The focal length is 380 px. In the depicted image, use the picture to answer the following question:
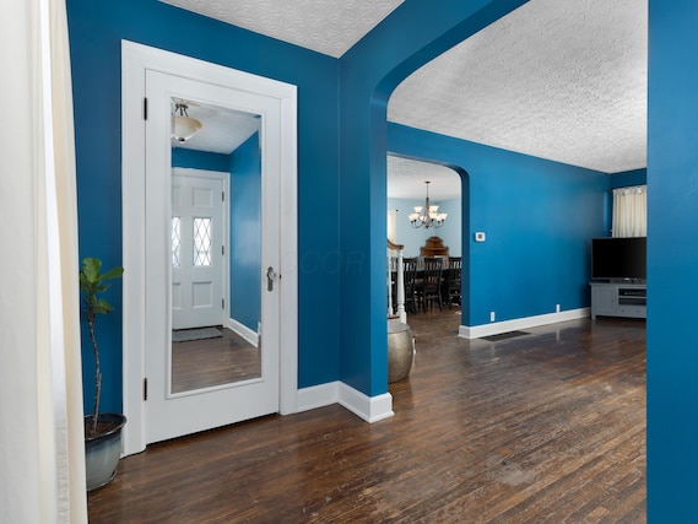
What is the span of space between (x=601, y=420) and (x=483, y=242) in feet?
9.51

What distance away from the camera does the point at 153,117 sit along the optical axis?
2191 millimetres

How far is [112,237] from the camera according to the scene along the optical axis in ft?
6.90

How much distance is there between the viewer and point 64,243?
42.0 inches

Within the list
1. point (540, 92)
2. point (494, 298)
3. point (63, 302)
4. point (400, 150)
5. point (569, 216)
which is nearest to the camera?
point (63, 302)

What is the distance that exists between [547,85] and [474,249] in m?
2.17

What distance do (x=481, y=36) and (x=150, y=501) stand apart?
3.25 m

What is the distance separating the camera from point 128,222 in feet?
6.95

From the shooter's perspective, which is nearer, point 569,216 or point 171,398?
point 171,398

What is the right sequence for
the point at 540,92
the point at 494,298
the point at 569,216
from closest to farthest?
the point at 540,92 → the point at 494,298 → the point at 569,216

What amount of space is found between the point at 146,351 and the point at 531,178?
214 inches

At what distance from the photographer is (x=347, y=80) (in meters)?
2.73

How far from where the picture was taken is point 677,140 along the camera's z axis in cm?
110

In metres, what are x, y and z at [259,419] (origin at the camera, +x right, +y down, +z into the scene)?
(-0.59, 1.04, 2.52)

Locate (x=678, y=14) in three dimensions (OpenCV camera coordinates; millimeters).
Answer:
(980, -735, 1099)

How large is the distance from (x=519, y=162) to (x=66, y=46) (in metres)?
5.43

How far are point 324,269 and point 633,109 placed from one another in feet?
12.0

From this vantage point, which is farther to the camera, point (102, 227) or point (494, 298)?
point (494, 298)

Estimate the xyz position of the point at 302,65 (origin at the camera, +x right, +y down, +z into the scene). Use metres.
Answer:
(-0.33, -1.38, 2.67)

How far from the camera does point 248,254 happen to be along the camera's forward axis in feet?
8.31

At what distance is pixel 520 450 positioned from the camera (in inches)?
81.3

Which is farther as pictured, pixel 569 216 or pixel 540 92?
pixel 569 216

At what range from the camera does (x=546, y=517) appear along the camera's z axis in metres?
1.54
